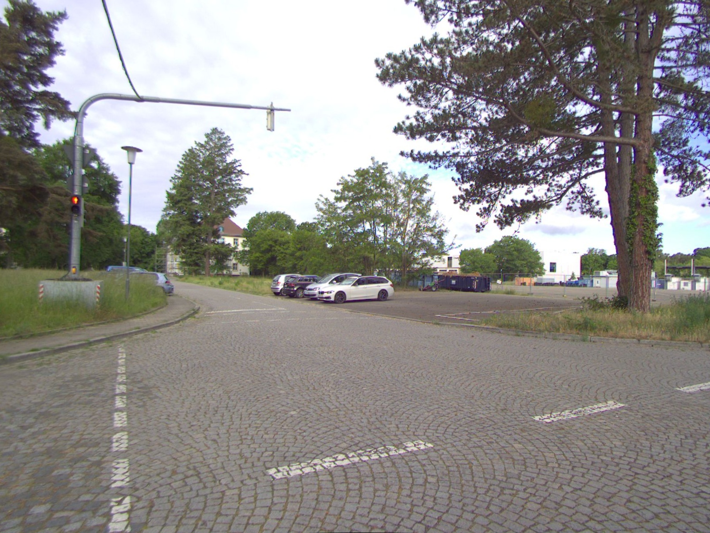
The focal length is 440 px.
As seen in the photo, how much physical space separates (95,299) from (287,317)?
5.38 meters

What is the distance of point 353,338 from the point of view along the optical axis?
32.8 feet

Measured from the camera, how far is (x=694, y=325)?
11.3m

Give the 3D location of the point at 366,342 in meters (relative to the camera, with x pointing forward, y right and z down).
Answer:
(9.58, 0.27, 1.59)

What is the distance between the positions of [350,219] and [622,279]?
21.0 meters

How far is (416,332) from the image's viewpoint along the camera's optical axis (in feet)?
36.2

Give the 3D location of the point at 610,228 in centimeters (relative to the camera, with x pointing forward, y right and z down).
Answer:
(1648, 974, -139)

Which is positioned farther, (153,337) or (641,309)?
(641,309)

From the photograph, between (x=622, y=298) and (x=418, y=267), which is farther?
(x=418, y=267)

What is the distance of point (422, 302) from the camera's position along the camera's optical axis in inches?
832

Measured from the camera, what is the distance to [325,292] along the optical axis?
23981 millimetres

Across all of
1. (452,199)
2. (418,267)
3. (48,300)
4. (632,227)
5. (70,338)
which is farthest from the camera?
(418,267)

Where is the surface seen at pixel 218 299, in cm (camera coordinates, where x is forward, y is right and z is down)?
(2246, -698, 161)

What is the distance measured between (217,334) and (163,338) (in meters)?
1.15

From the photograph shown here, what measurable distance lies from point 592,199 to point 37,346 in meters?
22.6

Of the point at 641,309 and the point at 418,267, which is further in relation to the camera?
the point at 418,267

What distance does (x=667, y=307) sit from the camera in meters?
14.9

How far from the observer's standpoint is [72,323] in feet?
36.0

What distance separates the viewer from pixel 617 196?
55.0 ft

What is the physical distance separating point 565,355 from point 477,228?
13.9 metres

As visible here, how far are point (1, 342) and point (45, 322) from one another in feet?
5.83

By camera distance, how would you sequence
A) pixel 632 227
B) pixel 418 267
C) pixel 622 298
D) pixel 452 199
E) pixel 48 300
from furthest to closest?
pixel 418 267 → pixel 452 199 → pixel 622 298 → pixel 632 227 → pixel 48 300

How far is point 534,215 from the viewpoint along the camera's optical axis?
21125mm
